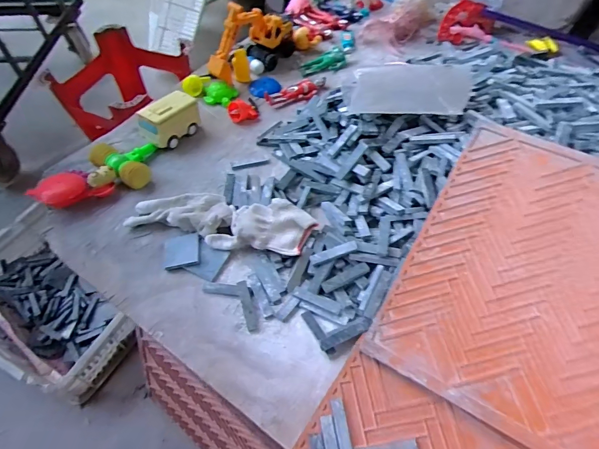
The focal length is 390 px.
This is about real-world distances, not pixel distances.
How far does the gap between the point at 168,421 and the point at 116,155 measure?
0.541m

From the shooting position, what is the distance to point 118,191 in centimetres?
58.1

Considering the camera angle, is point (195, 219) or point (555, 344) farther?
point (195, 219)

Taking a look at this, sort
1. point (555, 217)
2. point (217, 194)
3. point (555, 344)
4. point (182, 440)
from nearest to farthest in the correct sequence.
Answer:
point (555, 344) → point (555, 217) → point (217, 194) → point (182, 440)

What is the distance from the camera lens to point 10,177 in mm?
843

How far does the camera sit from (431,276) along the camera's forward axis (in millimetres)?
481

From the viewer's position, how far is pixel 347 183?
0.598m

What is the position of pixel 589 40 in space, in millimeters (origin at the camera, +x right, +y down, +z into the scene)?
(638, -404, 861)

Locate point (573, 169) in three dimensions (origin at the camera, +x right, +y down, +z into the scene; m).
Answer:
(0.355, -0.071, 0.507)

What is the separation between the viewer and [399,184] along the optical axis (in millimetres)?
571

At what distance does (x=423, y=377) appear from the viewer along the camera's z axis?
0.434m

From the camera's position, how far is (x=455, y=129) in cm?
59.9

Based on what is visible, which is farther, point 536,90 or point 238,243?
point 536,90

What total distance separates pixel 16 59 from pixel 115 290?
0.752 m

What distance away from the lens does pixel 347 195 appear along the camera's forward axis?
59.5cm

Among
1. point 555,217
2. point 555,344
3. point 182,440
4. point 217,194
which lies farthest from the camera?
point 182,440

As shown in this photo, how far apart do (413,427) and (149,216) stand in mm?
428

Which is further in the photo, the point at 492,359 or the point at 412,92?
the point at 412,92

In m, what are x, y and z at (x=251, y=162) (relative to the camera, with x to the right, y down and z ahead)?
(-0.077, -0.098, 0.621)

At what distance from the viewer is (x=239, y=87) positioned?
2.439ft

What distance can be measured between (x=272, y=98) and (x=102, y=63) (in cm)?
58.2

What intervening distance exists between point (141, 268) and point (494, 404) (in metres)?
0.451

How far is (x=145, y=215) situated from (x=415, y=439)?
44.1cm
